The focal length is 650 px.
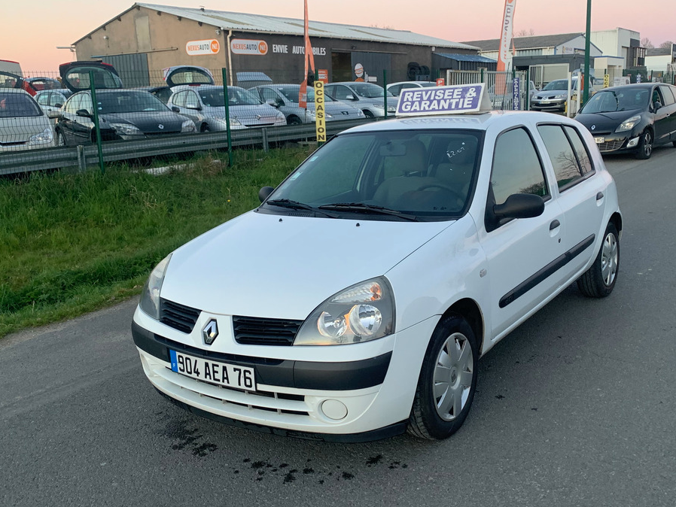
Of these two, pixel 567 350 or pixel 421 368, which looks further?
pixel 567 350

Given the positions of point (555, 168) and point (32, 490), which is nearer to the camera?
point (32, 490)

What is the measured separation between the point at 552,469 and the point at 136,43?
39891 mm

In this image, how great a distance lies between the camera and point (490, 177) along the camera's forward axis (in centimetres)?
383

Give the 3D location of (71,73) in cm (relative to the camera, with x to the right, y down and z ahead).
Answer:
(-675, -458, 1686)

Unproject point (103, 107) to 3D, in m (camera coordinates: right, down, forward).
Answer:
(-4.13, -2.58, 11.72)

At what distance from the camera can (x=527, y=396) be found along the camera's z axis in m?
3.71

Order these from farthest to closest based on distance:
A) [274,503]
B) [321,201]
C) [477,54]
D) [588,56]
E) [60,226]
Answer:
[477,54] > [588,56] > [60,226] > [321,201] > [274,503]

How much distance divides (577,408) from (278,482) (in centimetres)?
166

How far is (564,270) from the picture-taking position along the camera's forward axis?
4440 mm

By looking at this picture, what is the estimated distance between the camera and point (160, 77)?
12.7 m

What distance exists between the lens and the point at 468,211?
3582 mm

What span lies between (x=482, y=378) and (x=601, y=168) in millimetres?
2467

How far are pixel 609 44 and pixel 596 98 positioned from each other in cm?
4829

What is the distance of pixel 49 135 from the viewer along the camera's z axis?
10863mm

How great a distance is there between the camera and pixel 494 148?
398 centimetres

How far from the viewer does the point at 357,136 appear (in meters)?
4.58

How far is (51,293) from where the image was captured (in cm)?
613

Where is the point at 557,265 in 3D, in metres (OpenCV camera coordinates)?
(1.47, 0.08, 4.30)

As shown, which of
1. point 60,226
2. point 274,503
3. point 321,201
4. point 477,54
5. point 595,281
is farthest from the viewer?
point 477,54

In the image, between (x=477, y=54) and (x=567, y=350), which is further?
(x=477, y=54)

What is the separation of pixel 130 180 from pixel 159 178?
52cm

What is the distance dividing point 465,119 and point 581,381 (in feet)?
6.04
